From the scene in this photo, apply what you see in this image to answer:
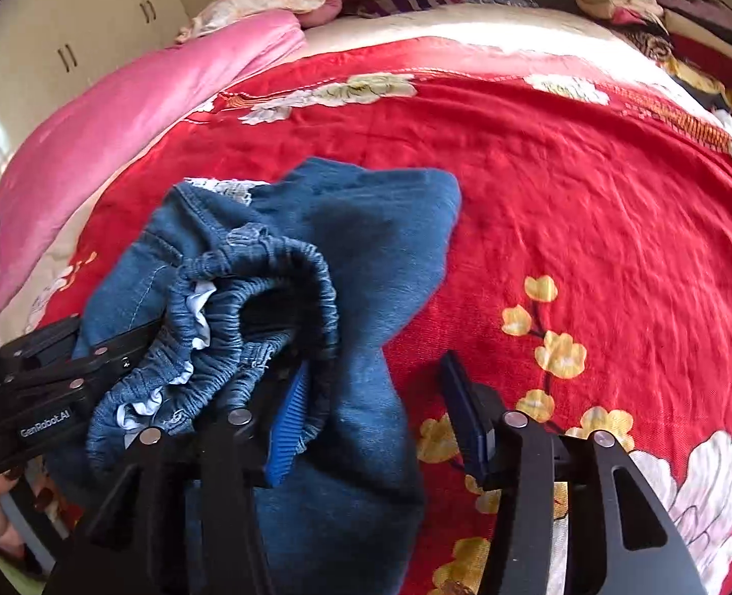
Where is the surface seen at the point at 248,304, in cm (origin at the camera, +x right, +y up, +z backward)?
(-4.1, -0.3, -10.4)

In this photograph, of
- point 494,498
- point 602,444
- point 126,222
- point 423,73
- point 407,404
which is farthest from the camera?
point 423,73

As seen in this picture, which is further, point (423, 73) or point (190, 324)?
point (423, 73)

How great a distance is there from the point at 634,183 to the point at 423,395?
0.650 ft

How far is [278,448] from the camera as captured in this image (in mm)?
71

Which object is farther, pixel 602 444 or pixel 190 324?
pixel 190 324

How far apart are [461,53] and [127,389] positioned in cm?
49.9

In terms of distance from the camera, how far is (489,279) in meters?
0.131

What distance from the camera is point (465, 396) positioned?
0.085m

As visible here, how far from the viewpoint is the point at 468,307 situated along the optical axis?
12.6 centimetres

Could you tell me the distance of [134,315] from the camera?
0.121 m

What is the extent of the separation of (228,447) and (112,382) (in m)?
0.083

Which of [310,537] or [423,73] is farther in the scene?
[423,73]

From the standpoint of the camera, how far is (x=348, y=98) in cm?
26.7

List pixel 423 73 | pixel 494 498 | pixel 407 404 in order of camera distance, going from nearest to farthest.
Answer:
1. pixel 494 498
2. pixel 407 404
3. pixel 423 73

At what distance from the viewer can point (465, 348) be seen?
0.118m

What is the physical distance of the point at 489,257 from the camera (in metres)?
0.136

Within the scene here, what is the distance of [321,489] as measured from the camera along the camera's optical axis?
88 millimetres

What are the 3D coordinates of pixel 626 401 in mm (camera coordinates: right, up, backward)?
(103, -43, -87)

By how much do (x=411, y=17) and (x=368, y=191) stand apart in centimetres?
108.8

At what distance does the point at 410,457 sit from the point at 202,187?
0.168 meters

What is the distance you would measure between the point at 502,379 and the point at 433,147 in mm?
156

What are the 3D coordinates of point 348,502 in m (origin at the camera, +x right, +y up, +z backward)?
(-0.006, -0.064, -0.083)
